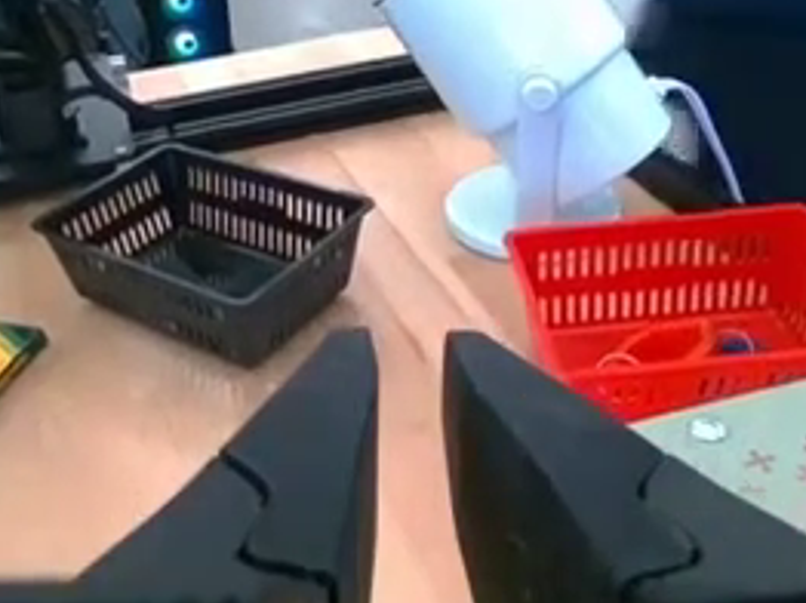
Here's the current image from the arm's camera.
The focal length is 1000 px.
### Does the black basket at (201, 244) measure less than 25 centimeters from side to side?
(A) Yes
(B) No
A

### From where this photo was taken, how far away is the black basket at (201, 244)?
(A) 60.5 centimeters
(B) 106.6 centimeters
A

